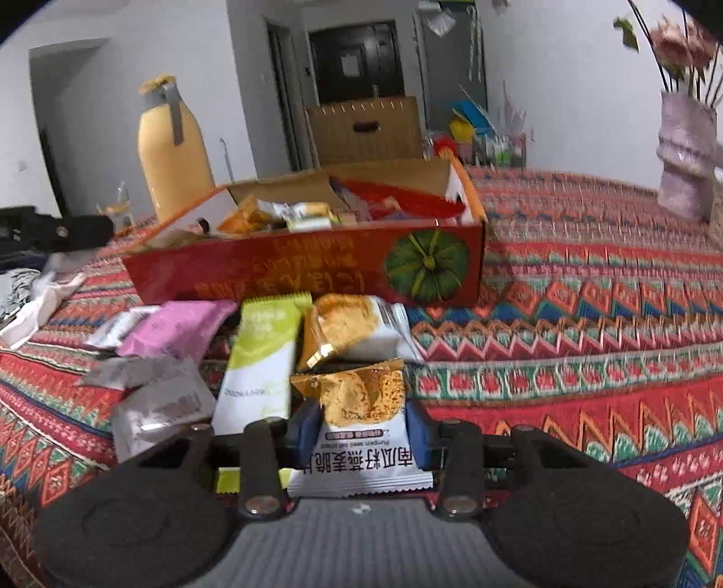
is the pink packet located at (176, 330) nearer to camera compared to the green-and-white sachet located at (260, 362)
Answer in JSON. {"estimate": false}
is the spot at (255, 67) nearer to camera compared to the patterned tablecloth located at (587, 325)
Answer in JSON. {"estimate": false}
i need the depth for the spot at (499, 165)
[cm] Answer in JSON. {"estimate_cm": 165.4}
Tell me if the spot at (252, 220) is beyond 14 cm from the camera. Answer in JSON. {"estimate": true}
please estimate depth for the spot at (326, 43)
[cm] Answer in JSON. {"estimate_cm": 330.8}
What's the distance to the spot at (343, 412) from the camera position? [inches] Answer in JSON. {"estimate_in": 5.1}
